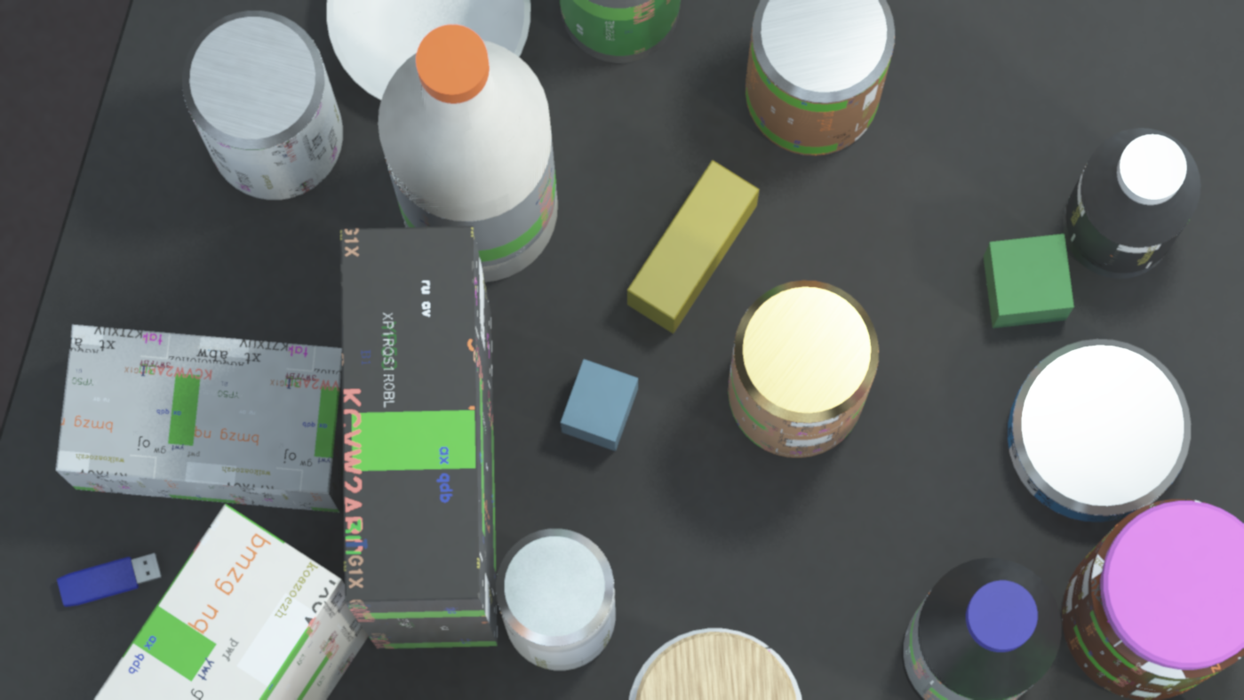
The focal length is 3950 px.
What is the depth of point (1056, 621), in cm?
176.3
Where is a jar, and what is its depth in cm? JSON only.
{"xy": [1159, 600], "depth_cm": 174.9}
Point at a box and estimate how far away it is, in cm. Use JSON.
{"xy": [203, 418], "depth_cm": 184.6}
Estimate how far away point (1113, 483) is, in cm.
187.4
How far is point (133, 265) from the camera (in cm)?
192.9
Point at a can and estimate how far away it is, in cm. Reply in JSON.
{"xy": [1098, 430], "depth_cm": 187.9}
